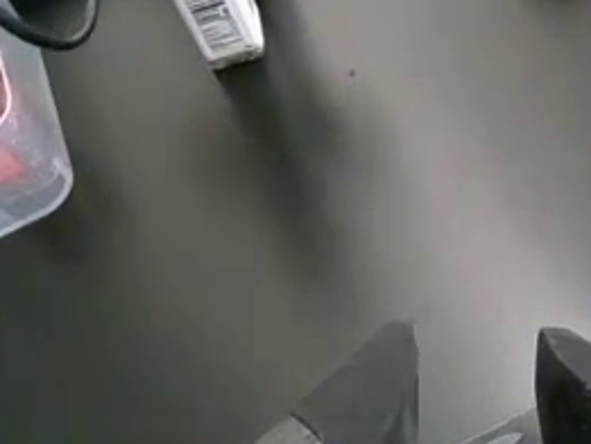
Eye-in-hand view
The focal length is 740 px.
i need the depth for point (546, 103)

438 millimetres

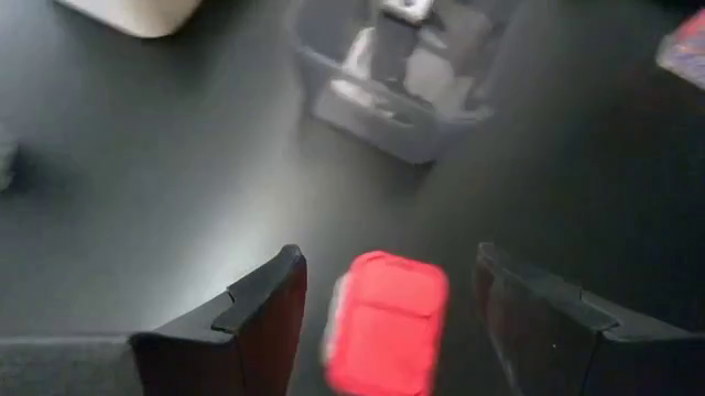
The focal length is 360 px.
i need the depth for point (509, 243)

308 millimetres

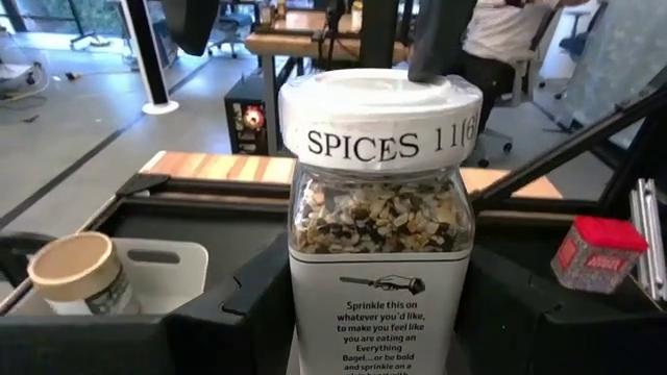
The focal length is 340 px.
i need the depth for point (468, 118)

68 millimetres

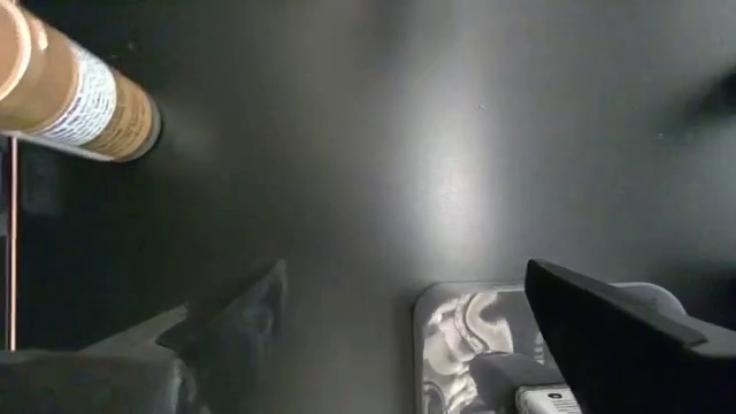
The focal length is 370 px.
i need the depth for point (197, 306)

74 millimetres

